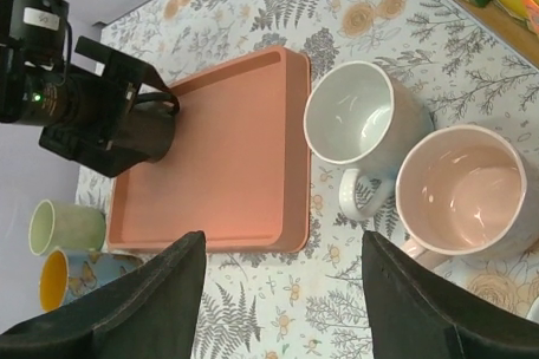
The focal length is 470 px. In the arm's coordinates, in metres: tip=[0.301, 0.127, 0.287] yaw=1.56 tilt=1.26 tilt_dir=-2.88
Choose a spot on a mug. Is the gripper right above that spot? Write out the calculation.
Mug: at (471, 200)
Where the gripper would land: (521, 285)
Gap right in the picture: about -0.030 m
Gap up in the picture: about 0.072 m
Picture right, in the arm's axes = (cos(yaw), sin(yaw)) = (cos(1.56), sin(1.56)) = (0.011, 1.000)
Picture up, in the arm's axes = (-sin(yaw), cos(yaw)) = (-1.000, 0.011)
Move = gap right * picture right + gap up * picture up = -0.030 * (0.011, 1.000) + 0.072 * (-1.000, 0.011) = (-0.072, -0.029) m
Goal = tip + move = (0.301, 0.127) + (-0.072, -0.029) = (0.229, 0.098) m
Length of the move = sqrt((-0.072)^2 + (-0.029)^2) = 0.078 m
Lined up (within 0.02 m)? 0.078 >= 0.02, so no
